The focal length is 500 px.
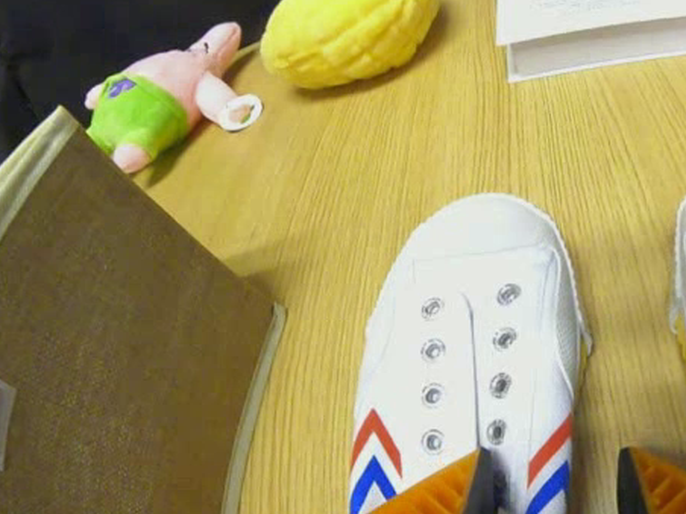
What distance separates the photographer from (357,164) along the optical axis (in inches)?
13.10

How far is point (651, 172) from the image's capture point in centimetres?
20.9

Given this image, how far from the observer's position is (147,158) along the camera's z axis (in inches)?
18.68

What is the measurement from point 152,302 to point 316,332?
0.087 metres

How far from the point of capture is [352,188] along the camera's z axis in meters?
0.316

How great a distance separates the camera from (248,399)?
9.50 inches

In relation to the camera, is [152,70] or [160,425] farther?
[152,70]

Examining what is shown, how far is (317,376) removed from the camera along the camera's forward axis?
0.758ft

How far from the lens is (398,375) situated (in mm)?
165

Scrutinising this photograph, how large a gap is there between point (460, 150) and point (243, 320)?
0.168 meters

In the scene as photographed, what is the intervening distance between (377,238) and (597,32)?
0.684ft

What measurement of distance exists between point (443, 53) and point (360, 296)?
0.275 metres

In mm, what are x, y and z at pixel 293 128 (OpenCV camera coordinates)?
(-49, -124, 423)

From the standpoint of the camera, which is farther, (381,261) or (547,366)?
(381,261)

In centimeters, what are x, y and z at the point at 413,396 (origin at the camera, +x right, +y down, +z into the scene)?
(2.1, 5.2, 15.7)

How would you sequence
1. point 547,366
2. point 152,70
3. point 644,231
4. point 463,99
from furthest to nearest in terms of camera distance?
point 152,70, point 463,99, point 644,231, point 547,366

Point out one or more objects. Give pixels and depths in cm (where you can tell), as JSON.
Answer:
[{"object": "brown box", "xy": [94, 402]}, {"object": "pink toy", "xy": [166, 99], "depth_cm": 47.1}, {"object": "yellow toy", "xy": [352, 18], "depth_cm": 33.9}]

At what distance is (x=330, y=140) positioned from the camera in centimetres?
37.6
